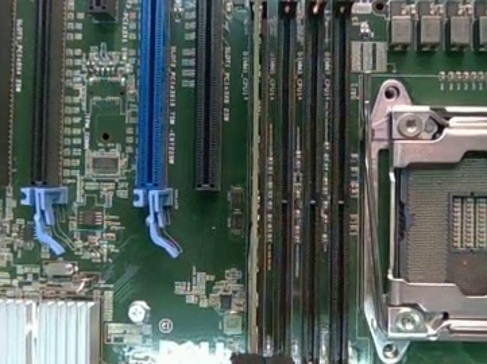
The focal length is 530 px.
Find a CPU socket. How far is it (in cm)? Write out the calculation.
Position in the image: (484, 259)
Endpoints: (478, 341), (480, 106)
Size in the image = √((480 - 478)² + (341 - 106)²) = 235 px
True size ≈ 8.4 cm
Distance from the camera = focal length · true size / size in the image = 530 · 8.4 / 235 = 18.9 cm
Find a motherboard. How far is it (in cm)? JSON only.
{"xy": [262, 95], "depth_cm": 20.0}
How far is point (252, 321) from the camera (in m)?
0.195
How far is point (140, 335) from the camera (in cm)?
20.1
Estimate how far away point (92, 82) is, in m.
0.205
